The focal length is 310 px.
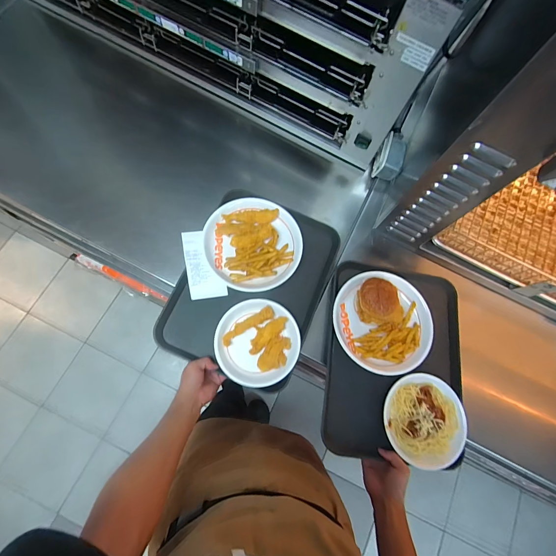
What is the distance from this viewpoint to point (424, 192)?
1.894 ft

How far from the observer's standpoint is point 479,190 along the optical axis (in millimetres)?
514

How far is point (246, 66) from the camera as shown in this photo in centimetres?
67.3

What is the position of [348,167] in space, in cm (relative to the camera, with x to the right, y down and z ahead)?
(18.9, -29.5, 81.6)

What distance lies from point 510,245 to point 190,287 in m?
0.758

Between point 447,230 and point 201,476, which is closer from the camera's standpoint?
point 201,476

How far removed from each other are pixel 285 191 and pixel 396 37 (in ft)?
1.647

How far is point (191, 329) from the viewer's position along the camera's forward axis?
665 millimetres

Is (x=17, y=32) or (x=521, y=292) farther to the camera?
(x=17, y=32)

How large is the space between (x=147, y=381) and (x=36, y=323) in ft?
1.776

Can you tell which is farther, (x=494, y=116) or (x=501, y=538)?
(x=501, y=538)

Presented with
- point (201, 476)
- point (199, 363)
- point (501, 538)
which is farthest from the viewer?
point (501, 538)

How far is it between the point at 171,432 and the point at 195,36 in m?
0.803

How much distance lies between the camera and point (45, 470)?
1.248 metres

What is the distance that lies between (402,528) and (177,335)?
0.535 m

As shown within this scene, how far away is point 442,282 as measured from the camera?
2.327 ft

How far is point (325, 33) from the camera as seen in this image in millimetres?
571

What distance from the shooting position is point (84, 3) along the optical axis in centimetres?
76.2

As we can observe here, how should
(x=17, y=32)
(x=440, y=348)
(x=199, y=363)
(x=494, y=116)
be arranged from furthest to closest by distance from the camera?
(x=17, y=32)
(x=440, y=348)
(x=199, y=363)
(x=494, y=116)

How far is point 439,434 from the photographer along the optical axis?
60.8 cm

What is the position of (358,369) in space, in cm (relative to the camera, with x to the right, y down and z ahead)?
(16.4, 18.7, 62.7)

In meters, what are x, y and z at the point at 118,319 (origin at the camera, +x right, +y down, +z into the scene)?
(-0.723, 0.191, 1.390)

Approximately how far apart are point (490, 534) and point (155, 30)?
7.174 ft
